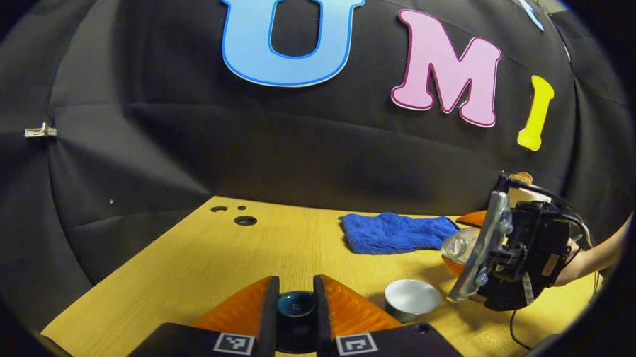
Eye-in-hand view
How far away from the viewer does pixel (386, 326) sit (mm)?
76 mm
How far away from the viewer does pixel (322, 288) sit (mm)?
122 mm
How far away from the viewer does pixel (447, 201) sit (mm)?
664 mm
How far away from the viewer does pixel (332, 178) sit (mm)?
611 mm
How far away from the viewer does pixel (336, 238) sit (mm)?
516 mm
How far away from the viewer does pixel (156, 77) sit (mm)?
414 mm
